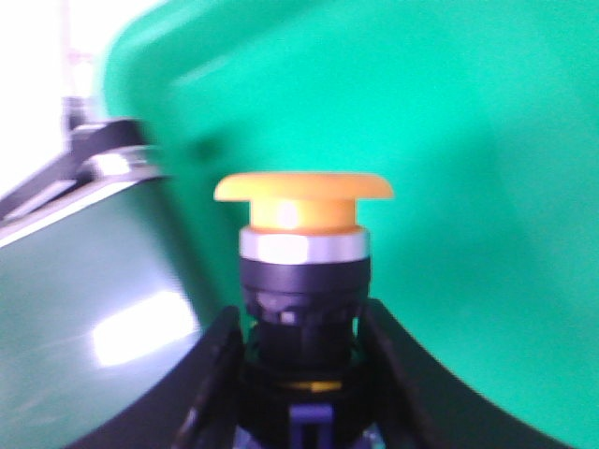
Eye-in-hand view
Depth to the spot at pixel [432, 367], please. (Unit: m) Answer: Seen from the camera, the spot at pixel [432, 367] lies at a depth of 0.076 m.
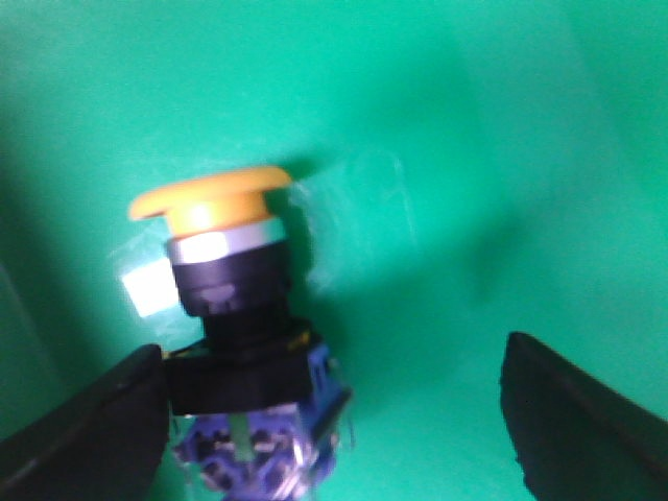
Depth to the spot at pixel [406, 295], please. (Unit: m) Answer: Seen from the camera, the spot at pixel [406, 295] lies at a depth of 0.152 m.
